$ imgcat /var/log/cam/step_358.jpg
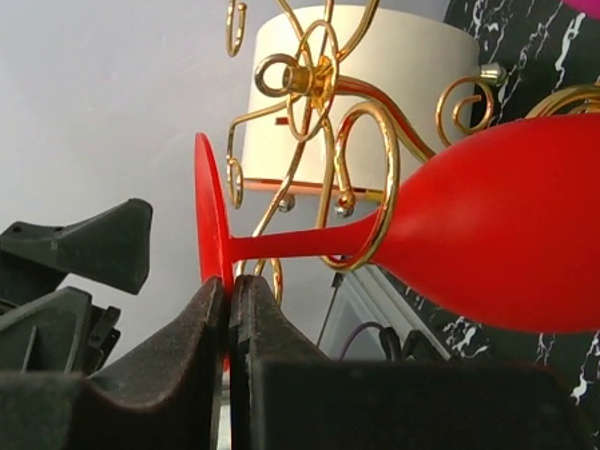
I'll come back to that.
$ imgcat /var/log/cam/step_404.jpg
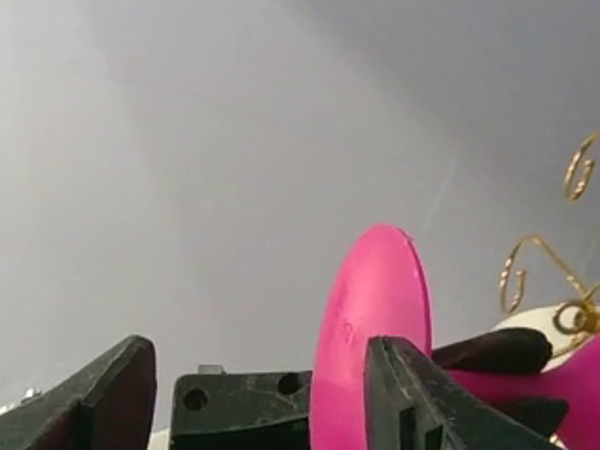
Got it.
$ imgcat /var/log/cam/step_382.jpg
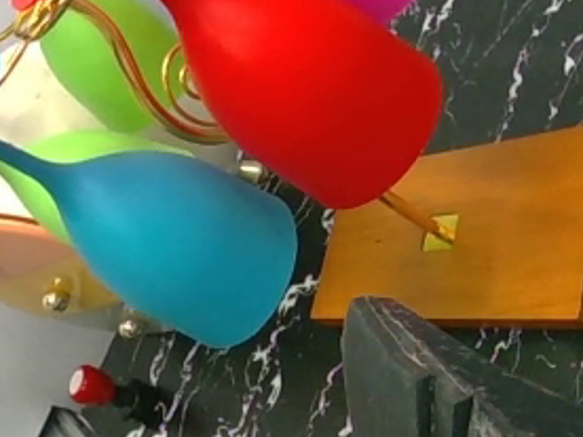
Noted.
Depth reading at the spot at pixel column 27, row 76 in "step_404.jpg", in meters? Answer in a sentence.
The camera sees the spot at pixel column 27, row 76 in "step_404.jpg" at a depth of 0.809 meters.
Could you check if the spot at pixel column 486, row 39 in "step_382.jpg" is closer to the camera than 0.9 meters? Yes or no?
yes
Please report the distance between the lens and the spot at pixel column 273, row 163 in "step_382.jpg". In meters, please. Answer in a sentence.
The spot at pixel column 273, row 163 in "step_382.jpg" is at a depth of 0.357 meters.
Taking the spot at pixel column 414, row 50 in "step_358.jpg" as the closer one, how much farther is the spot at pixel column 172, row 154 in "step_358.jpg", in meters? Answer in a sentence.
Compared with the spot at pixel column 414, row 50 in "step_358.jpg", the spot at pixel column 172, row 154 in "step_358.jpg" is farther from the lens by 0.202 meters.
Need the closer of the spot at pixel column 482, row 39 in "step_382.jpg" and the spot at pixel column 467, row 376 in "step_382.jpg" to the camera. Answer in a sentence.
Out of the spot at pixel column 482, row 39 in "step_382.jpg" and the spot at pixel column 467, row 376 in "step_382.jpg", closest to the camera is the spot at pixel column 467, row 376 in "step_382.jpg".
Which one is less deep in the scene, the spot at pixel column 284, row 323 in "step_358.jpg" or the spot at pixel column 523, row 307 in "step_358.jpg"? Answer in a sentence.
Depth-wise, of the spot at pixel column 284, row 323 in "step_358.jpg" and the spot at pixel column 523, row 307 in "step_358.jpg", the nearer is the spot at pixel column 284, row 323 in "step_358.jpg".
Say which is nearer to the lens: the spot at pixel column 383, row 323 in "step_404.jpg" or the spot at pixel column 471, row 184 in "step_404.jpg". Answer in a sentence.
Between the spot at pixel column 383, row 323 in "step_404.jpg" and the spot at pixel column 471, row 184 in "step_404.jpg", the lens is nearest to the spot at pixel column 383, row 323 in "step_404.jpg".
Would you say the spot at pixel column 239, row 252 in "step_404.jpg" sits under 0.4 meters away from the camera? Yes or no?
no
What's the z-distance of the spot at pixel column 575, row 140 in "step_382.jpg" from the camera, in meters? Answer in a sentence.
The estimated depth of the spot at pixel column 575, row 140 in "step_382.jpg" from the camera is 0.504 meters.
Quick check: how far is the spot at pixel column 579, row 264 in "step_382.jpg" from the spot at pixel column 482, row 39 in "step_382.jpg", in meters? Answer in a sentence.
The real-world distance between the spot at pixel column 579, row 264 in "step_382.jpg" and the spot at pixel column 482, row 39 in "step_382.jpg" is approximately 0.225 meters.
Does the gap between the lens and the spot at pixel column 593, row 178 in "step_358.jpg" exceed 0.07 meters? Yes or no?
yes
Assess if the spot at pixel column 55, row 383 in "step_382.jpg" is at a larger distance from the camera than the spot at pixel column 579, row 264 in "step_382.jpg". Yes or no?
yes
